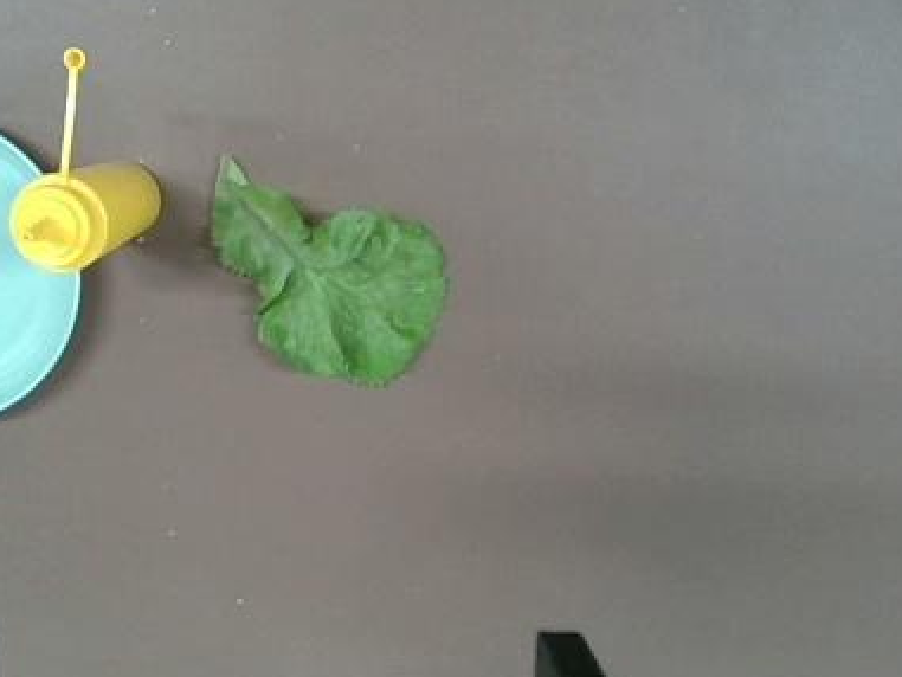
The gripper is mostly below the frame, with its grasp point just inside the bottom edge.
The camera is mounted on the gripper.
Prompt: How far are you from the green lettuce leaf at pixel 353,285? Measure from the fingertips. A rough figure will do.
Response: about 17 inches

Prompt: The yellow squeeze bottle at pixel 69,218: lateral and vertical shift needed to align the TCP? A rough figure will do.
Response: 4 inches to the left and 3 inches up

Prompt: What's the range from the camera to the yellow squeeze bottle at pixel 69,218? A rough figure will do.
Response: about 17 inches

